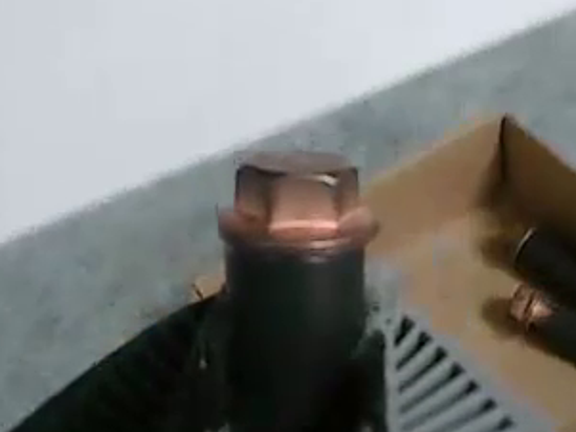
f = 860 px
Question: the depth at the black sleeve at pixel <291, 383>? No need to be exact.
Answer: Close to 12 cm.

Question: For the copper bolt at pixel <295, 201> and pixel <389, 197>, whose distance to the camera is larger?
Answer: Pixel <389, 197> is deeper.

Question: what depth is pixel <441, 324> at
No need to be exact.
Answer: 37 cm, roughly.

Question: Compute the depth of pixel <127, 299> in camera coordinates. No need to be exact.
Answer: 41 cm.

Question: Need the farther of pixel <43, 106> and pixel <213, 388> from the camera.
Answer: I think pixel <43, 106>.

